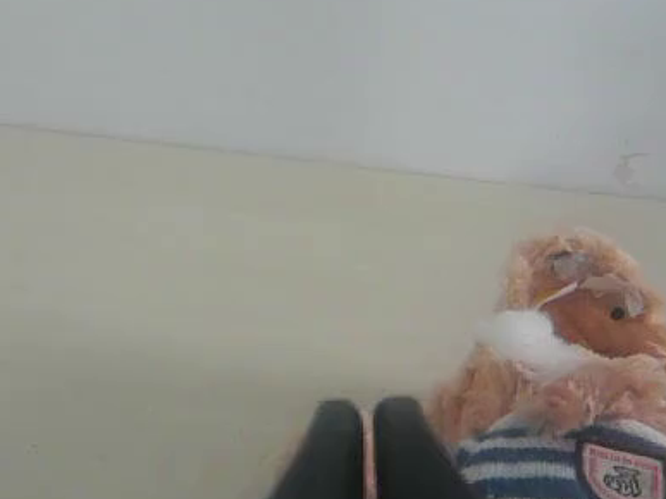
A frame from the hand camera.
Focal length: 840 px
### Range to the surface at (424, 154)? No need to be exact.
It's 0.66 meters away.

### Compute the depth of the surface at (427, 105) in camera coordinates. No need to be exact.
Looks like 0.64 meters.

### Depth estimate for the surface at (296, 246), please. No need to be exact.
Close to 0.58 meters.

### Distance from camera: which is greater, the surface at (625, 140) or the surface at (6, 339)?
The surface at (625, 140) lies farther out.

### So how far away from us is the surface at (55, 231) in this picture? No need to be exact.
It's roughly 0.57 meters from the lens.

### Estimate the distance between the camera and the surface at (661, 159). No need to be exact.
The surface at (661, 159) sits about 0.64 meters away.

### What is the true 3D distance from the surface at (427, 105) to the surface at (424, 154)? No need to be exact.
Around 0.04 meters, point to point.

